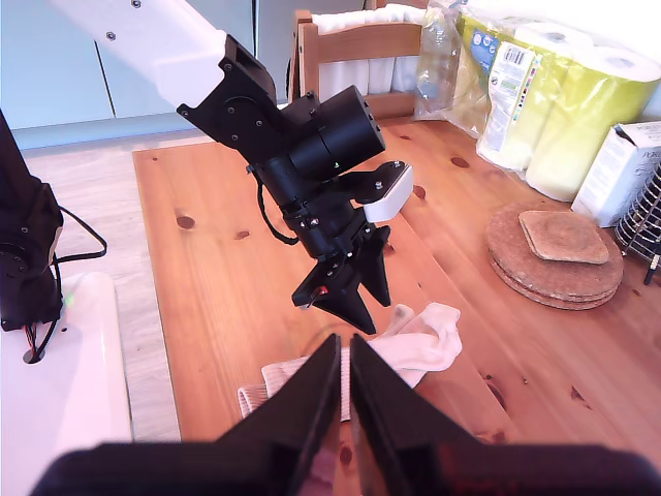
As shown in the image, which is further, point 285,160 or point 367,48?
point 367,48

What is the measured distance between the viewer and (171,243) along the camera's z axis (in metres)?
0.636

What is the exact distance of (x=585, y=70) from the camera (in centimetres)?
66.2

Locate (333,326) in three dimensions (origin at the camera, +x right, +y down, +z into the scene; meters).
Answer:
(-0.005, 0.090, 0.557)

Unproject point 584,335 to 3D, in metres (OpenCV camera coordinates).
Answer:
(0.304, 0.104, 0.579)

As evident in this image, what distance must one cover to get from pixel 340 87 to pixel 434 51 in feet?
0.616

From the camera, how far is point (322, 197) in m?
0.414

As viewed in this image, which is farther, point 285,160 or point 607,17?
point 607,17

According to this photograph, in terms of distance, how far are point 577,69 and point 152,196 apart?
64.5 cm

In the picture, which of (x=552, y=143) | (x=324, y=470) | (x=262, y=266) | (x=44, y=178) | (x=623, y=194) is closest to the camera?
(x=324, y=470)

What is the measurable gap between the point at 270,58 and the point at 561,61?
62.04 inches

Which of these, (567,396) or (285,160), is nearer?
(285,160)

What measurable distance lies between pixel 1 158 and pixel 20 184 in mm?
32

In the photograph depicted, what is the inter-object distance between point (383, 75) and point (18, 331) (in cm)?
75.6

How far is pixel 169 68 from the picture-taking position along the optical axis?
1.075 ft

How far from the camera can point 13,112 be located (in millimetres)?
1816

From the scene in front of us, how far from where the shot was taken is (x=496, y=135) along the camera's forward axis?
0.824m

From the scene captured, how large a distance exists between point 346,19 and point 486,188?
39.8 cm

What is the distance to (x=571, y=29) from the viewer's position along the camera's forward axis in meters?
0.761

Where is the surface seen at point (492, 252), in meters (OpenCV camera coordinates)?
(0.213, 0.003, 0.645)

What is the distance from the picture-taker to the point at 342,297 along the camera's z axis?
1.364 ft

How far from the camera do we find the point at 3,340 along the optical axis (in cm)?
48.3

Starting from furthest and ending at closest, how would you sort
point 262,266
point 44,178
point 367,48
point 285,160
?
point 44,178 → point 367,48 → point 262,266 → point 285,160
